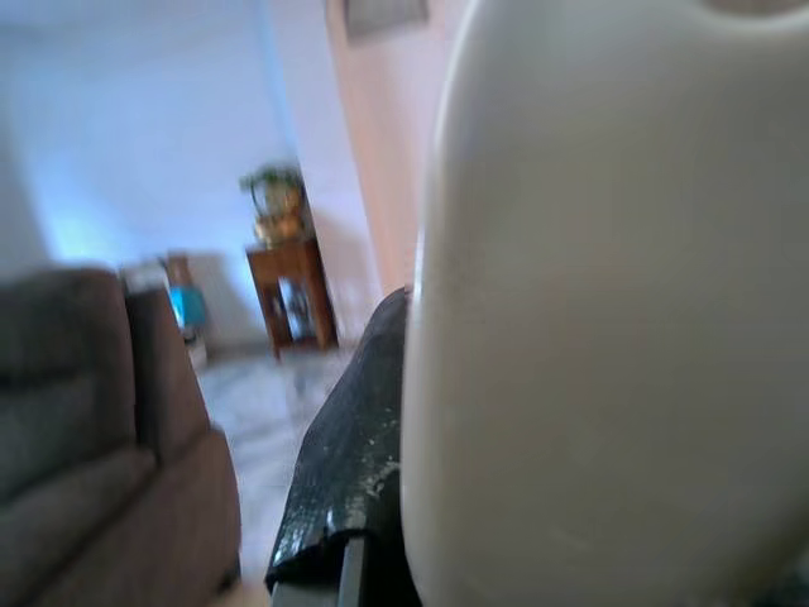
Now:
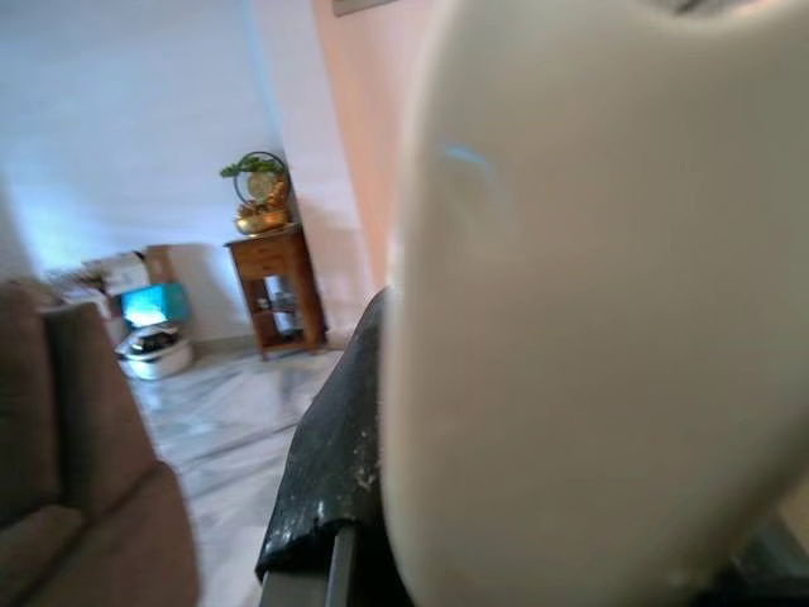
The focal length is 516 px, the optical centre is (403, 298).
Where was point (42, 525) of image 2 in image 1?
[127, 460]
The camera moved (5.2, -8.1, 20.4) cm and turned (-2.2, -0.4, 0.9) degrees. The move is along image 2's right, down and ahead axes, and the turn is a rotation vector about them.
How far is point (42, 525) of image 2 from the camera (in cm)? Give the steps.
In image 1: (127, 460)
Lens distortion: small
With the camera's turn undone = (127, 460) rotated by (2.2, 0.4, -0.9) degrees = (137, 442)
Parallax in x = 137 - 42 = 95 px
Pixels from centre = 137 - 403 = -266 px
Depth = (focal length · move right - pixels from centre · move ahead) / parallax = (516 · 5.2 - (-266) · 20.4) / 95 = (2683.2 - (-5426.4)) / 95 = 8109.6 / 95 = 85.4 cm
